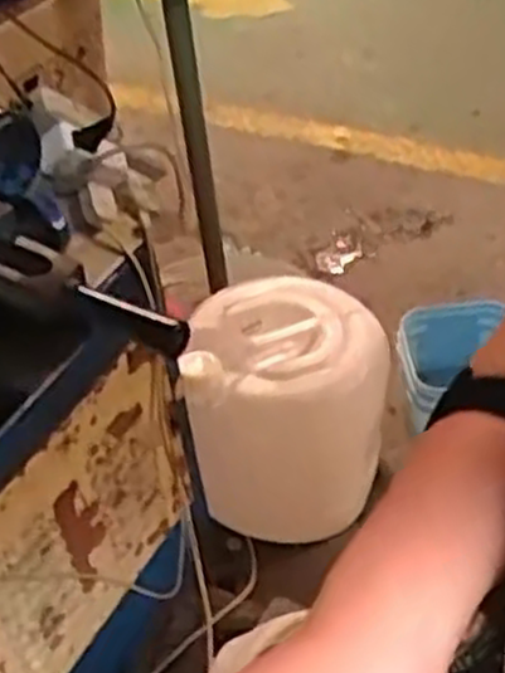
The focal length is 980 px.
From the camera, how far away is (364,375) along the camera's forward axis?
1413 mm

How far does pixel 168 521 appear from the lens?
50.51 inches

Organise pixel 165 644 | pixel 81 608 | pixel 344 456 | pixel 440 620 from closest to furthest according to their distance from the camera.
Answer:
pixel 440 620 < pixel 81 608 < pixel 165 644 < pixel 344 456

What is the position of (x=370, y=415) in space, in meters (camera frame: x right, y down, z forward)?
(0.176, 0.119, 1.444)

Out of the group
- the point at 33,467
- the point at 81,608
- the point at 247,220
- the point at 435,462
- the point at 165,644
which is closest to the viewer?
the point at 435,462

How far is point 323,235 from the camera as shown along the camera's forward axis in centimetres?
227.1

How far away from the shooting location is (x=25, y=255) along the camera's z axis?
2.277ft

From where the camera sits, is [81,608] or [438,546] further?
[81,608]

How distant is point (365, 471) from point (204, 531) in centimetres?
26.8

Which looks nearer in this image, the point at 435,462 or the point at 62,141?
the point at 435,462

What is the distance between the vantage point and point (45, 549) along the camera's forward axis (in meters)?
1.032

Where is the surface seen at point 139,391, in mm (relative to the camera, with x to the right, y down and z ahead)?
(-126, 66, 1135)

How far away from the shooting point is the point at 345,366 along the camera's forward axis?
55.39 inches

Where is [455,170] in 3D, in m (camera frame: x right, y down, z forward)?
(0.509, -0.410, 2.476)

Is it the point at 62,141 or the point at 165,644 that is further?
the point at 165,644

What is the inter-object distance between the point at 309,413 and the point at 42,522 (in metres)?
0.495

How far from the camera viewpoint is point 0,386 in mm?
1054

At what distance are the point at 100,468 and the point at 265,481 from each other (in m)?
0.431

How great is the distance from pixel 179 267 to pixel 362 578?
181.4 centimetres

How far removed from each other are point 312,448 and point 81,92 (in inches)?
23.99

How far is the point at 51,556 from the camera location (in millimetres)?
1042

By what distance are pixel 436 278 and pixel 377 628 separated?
1899 mm

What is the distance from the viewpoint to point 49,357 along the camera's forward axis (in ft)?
3.560
